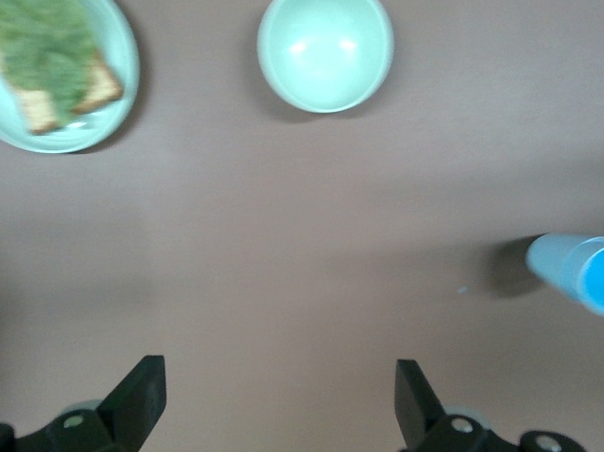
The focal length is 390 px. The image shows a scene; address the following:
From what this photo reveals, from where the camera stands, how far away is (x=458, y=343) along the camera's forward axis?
1.743 ft

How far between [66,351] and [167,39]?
424 millimetres

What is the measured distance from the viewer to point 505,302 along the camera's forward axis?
52.3cm

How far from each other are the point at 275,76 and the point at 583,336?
53.9 cm

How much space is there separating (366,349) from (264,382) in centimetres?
14.7

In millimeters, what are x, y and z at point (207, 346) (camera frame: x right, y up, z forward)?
(-127, -163, 523)

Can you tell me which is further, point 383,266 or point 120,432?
point 383,266

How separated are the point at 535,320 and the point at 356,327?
0.249m

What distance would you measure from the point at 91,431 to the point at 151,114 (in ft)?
1.429

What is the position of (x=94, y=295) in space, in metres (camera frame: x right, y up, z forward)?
(-0.271, -0.091, 0.508)

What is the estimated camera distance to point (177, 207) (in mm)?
491

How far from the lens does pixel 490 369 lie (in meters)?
0.539

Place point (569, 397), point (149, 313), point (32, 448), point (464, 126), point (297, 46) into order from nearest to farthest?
point (32, 448)
point (297, 46)
point (464, 126)
point (149, 313)
point (569, 397)

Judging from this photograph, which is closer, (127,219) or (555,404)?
(127,219)

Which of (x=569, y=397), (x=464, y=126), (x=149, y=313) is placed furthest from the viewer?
(x=569, y=397)

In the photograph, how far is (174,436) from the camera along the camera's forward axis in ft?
1.789

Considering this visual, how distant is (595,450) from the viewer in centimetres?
56.6

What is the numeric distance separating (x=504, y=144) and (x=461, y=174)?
0.065m

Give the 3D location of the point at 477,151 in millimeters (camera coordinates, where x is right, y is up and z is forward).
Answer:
(220, 93, 488)

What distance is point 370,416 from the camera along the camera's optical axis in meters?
0.547

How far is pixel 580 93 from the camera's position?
0.479m

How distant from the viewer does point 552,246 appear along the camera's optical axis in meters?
0.469

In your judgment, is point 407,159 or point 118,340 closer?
point 407,159
